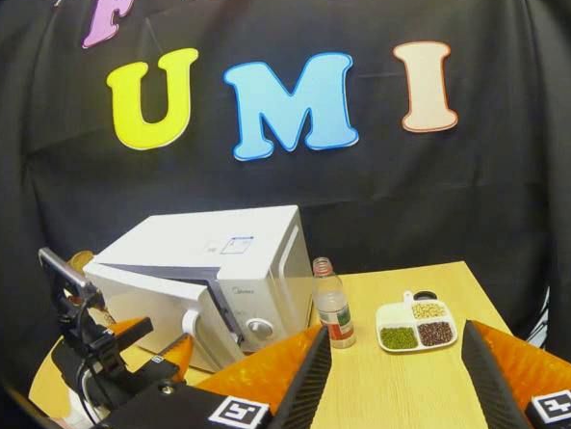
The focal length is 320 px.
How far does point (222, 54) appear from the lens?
77.3 cm

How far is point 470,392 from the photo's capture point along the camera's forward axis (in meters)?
0.351

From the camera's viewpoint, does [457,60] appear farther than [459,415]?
Yes

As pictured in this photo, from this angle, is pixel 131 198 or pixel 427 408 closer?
pixel 427 408

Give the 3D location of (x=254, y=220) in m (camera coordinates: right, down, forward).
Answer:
(-0.068, 0.014, 0.673)

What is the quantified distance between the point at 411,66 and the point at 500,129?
0.334m

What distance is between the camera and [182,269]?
0.487 m

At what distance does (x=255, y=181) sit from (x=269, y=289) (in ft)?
1.590

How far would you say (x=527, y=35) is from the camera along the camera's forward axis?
53.1cm

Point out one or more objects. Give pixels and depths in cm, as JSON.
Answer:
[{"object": "microwave", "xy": [225, 256], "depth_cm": 50.7}]

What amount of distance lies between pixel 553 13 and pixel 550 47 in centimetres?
12.9

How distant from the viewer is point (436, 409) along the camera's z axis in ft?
1.135

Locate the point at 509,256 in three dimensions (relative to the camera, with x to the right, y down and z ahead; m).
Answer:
(0.701, 0.169, 0.788)

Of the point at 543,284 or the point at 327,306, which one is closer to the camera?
the point at 327,306

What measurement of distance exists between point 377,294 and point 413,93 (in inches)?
23.74

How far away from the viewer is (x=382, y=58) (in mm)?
707

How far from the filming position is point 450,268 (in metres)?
0.712

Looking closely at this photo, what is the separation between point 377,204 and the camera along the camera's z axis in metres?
0.825
